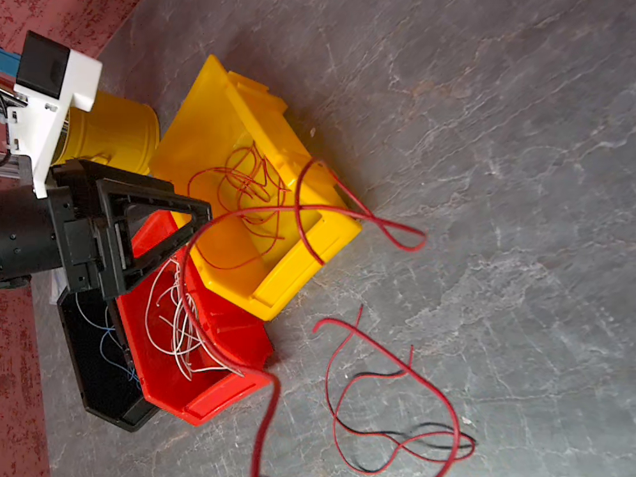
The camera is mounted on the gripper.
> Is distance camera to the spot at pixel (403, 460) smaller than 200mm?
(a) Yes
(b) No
(b)
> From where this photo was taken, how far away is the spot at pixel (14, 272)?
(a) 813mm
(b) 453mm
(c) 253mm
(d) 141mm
(c)
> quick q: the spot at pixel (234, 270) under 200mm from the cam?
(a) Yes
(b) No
(b)
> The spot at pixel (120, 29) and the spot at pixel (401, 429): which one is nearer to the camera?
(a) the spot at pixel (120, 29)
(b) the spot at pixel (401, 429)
(b)
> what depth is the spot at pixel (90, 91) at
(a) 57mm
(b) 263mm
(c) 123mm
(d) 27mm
(b)
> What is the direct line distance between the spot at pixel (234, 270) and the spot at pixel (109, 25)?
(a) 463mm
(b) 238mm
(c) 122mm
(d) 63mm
(a)
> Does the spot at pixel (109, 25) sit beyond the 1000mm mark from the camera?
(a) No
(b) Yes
(a)
